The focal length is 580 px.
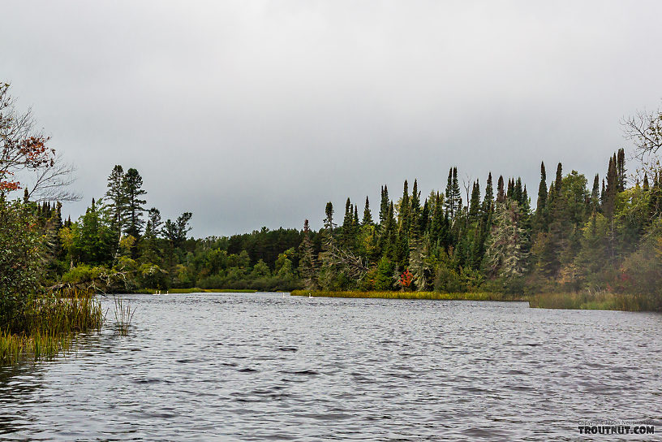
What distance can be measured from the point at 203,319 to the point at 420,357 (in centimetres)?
2690

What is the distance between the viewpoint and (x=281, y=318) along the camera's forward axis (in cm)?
5069

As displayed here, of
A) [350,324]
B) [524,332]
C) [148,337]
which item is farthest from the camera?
[350,324]

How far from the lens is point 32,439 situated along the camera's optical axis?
1084cm

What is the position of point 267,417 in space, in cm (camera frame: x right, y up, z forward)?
(-147, -453, 1334)

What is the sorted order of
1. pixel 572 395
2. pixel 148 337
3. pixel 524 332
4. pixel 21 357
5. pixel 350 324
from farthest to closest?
pixel 350 324 > pixel 524 332 > pixel 148 337 > pixel 21 357 > pixel 572 395

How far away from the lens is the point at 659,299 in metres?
53.7

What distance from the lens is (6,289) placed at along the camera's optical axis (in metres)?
23.1

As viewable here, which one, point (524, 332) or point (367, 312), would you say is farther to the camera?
point (367, 312)

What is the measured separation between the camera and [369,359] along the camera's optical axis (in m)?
23.5

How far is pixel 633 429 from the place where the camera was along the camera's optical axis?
1240cm

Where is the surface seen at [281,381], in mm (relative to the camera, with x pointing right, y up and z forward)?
(-1545, -5042, 18156)

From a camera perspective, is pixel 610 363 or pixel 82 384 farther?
pixel 610 363

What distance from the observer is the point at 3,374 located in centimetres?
1767

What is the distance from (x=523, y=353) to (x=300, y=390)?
13383 mm

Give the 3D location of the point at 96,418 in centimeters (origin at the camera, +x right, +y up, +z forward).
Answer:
(-524, -441, 1287)

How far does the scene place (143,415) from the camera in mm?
13312

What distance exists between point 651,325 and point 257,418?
36.0m

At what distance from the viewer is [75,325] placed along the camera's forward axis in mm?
29141

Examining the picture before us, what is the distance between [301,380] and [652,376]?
11813 millimetres

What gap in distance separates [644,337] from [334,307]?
45.1 metres

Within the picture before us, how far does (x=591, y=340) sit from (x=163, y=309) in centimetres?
4372

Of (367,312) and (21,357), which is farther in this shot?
(367,312)
